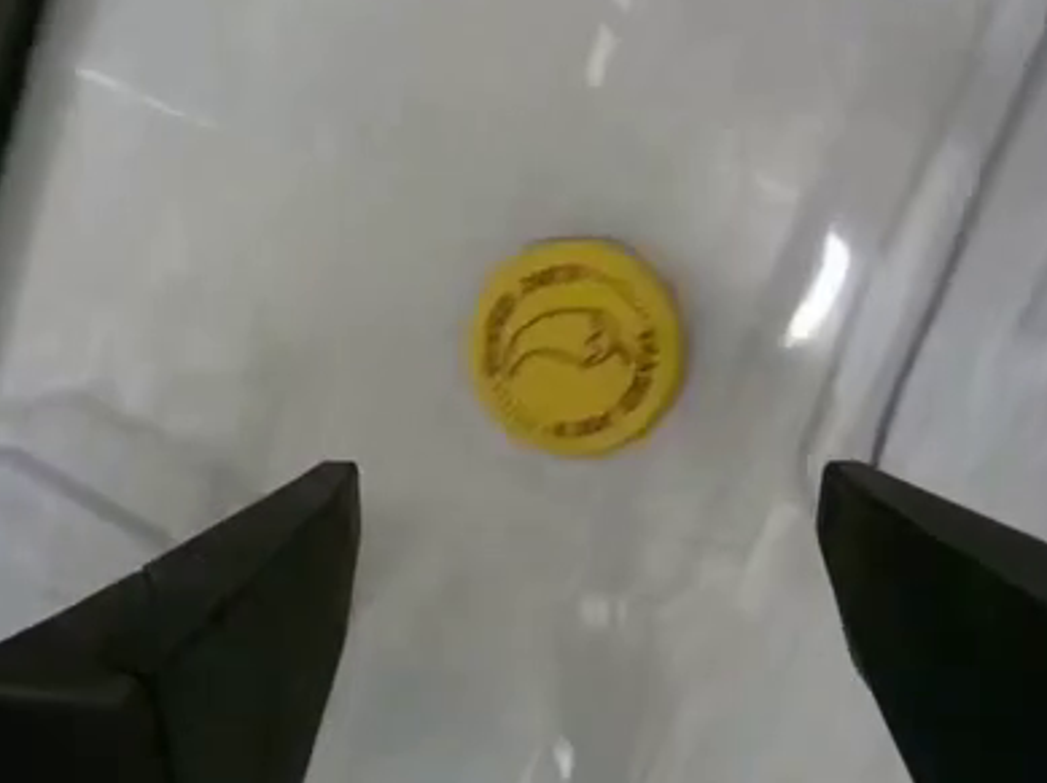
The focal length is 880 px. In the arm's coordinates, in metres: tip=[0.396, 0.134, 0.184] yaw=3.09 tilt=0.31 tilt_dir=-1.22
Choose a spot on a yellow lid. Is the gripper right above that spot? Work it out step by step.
Yellow lid: pixel (574, 337)
Spot straight below the gripper: (607, 410)
Gap right in the picture ≈ -0.008 m
Gap up in the picture ≈ 0.016 m
Picture right, in the arm's axes = (cos(yaw), sin(yaw)) = (cos(3.09), sin(3.09)) = (-0.999, 0.052)
Picture up, in the arm's axes = (-sin(yaw), cos(yaw)) = (-0.052, -0.999)
Move = gap right × picture right + gap up × picture up = -0.008 × (-0.999, 0.052) + 0.016 × (-0.052, -0.999) = (0.007, -0.016) m
Goal = tip + move = (0.396, 0.134) + (0.007, -0.016) = (0.403, 0.118) m
Length of the move = √(0.007² + (-0.016)²) = 0.017 m
Lined up (within 0.02 m)? 0.017 < 0.02, so yes
